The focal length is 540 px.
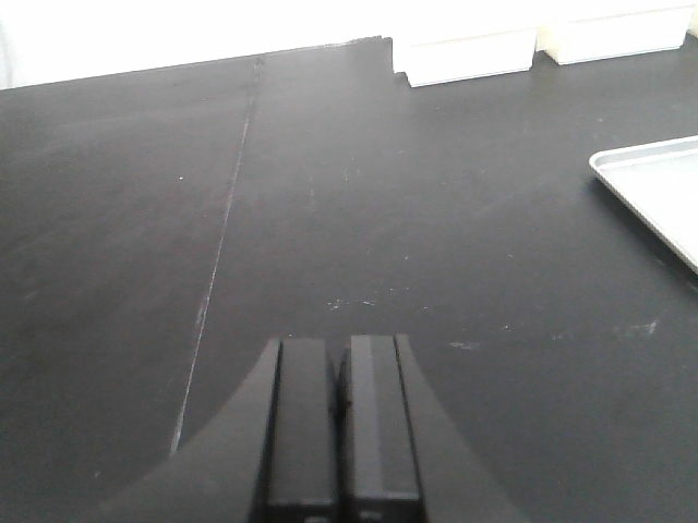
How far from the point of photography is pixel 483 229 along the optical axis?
36.4cm

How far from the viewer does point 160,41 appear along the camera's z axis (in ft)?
2.449

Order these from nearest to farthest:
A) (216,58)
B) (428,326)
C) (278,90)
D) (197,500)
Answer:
1. (197,500)
2. (428,326)
3. (278,90)
4. (216,58)

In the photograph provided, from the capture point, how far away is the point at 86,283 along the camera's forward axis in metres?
0.371

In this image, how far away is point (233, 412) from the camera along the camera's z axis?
0.085 metres

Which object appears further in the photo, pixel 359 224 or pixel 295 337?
pixel 359 224

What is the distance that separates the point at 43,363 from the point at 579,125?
439 millimetres

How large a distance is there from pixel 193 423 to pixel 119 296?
0.414ft

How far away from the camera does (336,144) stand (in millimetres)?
499

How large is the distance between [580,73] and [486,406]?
426mm

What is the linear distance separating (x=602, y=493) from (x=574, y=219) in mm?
191

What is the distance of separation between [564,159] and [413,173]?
11.6 centimetres

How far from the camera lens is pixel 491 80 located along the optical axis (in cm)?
56.8

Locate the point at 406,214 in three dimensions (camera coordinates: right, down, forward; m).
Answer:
(0.049, -0.018, 0.391)

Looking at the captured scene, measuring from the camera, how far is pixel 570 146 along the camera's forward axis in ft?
1.431

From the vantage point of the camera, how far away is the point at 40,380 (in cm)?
30.3

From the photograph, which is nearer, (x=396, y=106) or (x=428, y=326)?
(x=428, y=326)

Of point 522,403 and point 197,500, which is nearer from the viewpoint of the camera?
point 197,500

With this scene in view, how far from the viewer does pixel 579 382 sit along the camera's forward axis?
257mm

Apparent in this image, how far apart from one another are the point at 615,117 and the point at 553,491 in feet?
1.173

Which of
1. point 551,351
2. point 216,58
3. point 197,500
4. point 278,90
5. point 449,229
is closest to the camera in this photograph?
point 197,500

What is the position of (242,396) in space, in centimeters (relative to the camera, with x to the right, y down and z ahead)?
(-1.6, 2.6, 9.0)

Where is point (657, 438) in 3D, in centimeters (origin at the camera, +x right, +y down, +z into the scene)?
(13.5, 8.5, 23.0)
